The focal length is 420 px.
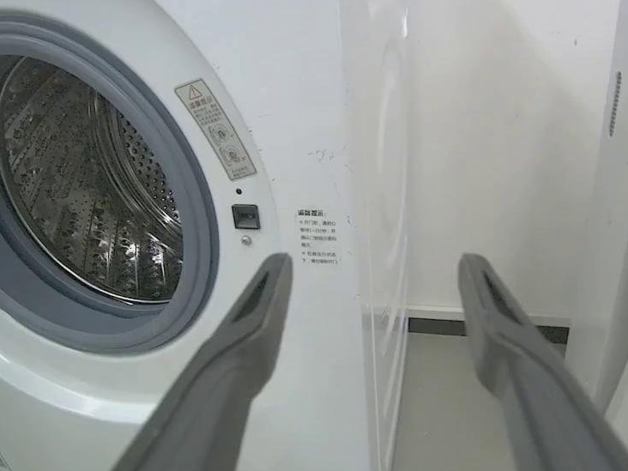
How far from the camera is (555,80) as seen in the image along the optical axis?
0.67 metres

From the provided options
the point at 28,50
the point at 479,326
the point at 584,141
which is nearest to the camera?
the point at 479,326

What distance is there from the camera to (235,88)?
30.9cm

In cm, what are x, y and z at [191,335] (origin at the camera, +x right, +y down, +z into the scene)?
(-12.4, 10.2, 44.8)

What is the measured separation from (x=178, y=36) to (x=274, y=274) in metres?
0.28

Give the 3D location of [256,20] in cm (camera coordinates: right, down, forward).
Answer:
(-3.8, -14.2, 28.6)

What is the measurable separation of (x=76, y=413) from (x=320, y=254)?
39.4 cm

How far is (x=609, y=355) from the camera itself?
20.47 inches

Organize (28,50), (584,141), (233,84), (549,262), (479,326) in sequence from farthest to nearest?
(549,262) → (584,141) → (28,50) → (233,84) → (479,326)

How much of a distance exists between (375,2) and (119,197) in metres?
0.60

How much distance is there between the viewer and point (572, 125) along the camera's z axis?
687mm

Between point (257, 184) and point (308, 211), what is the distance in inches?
2.12

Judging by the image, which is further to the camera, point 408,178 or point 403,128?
point 408,178

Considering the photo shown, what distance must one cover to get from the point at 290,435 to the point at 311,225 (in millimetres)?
242

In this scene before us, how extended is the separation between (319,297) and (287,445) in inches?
7.68

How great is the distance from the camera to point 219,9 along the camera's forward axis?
0.955 ft

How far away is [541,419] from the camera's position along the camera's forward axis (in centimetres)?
6.6

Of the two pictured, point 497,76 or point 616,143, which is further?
point 497,76

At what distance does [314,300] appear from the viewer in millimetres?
362

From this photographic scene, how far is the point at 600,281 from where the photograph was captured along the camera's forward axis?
53.8cm

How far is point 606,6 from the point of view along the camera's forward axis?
60.9 cm

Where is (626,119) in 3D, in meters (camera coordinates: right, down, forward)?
(0.369, -0.138, 0.455)
